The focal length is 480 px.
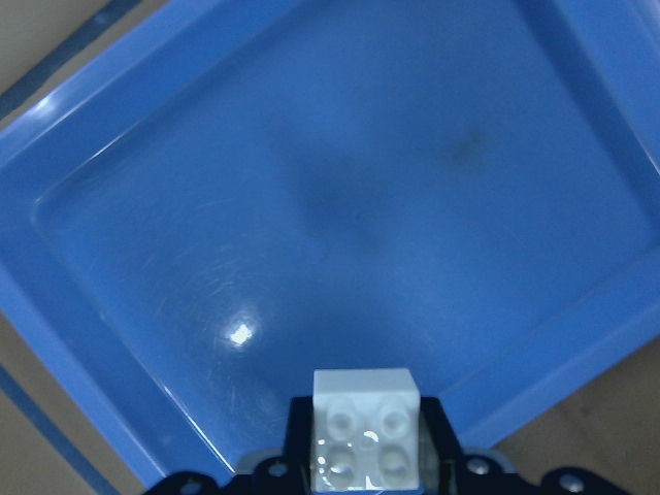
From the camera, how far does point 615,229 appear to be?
257mm

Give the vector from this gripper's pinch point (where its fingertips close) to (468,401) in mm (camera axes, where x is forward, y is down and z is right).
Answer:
(94, 23, 60)

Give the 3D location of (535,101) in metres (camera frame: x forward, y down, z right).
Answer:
(0.249, -0.077, 0.106)

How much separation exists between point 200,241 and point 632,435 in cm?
26.7

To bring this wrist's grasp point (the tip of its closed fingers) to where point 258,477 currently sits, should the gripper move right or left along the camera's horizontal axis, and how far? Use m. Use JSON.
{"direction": "left", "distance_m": 0.029}

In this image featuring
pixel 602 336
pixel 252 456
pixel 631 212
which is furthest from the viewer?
pixel 631 212

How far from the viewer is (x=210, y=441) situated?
0.274 m

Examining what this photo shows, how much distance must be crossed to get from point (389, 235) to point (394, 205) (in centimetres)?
1.6

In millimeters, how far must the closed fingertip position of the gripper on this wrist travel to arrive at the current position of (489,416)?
106

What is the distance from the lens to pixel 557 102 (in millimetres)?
249

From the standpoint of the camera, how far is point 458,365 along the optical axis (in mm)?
266

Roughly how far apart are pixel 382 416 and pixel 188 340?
0.160 metres

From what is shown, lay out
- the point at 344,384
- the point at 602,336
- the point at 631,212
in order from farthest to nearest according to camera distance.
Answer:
1. the point at 631,212
2. the point at 602,336
3. the point at 344,384

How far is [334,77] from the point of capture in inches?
9.78

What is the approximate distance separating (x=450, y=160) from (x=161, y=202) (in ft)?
0.511

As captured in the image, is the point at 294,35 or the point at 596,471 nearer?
the point at 294,35

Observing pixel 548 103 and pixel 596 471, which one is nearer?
pixel 548 103

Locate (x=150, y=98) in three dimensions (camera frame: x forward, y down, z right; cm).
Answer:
(24.1, -7.6, -9.2)

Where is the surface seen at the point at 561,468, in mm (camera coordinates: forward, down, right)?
(107, 49, 52)

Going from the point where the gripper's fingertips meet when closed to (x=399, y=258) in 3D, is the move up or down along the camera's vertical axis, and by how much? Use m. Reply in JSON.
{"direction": "up", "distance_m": 0.053}

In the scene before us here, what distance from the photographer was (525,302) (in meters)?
0.262

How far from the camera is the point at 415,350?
26.5cm

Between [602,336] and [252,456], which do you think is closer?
[252,456]

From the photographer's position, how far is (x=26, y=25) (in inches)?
9.80

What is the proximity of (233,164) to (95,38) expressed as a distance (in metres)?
0.097

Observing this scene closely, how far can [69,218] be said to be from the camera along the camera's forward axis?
10.17 inches

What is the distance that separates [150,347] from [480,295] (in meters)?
0.185
